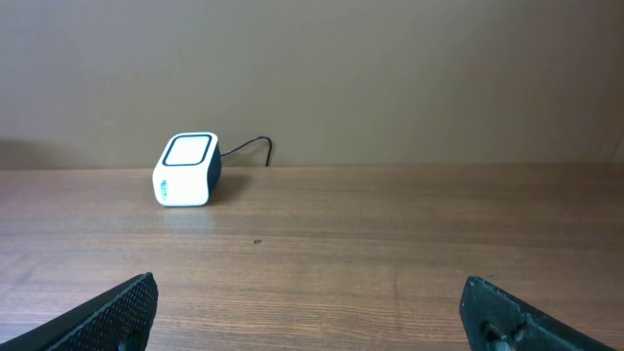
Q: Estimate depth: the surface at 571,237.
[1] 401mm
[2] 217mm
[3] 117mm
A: 1
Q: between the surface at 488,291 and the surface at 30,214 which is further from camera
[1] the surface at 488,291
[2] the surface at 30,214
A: 2
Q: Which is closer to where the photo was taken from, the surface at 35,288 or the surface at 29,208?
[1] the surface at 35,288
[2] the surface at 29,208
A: 1
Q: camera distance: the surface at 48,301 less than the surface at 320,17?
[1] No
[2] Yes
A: 2
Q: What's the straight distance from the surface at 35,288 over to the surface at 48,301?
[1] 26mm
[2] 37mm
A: 2
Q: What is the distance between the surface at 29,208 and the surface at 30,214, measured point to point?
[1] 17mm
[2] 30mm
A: 2
